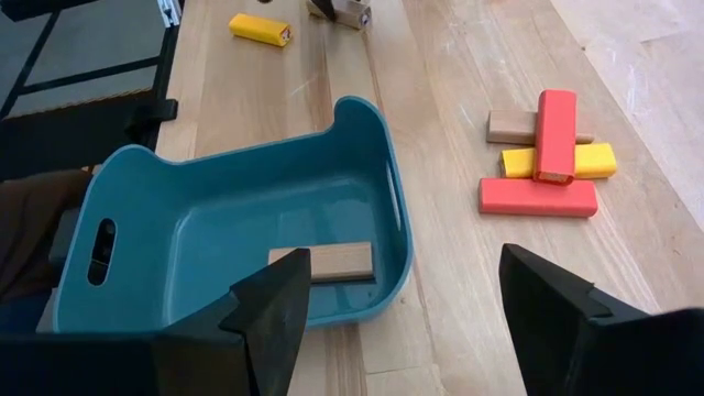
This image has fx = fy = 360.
Depth-wise, of the spot at (576, 47) and the spot at (253, 77), the nearer is the spot at (576, 47).
From where the picture was taken, the spot at (646, 179) is about 25.4 cm away.
Of the spot at (417, 204) and the spot at (95, 140), nearest the camera position is the spot at (417, 204).
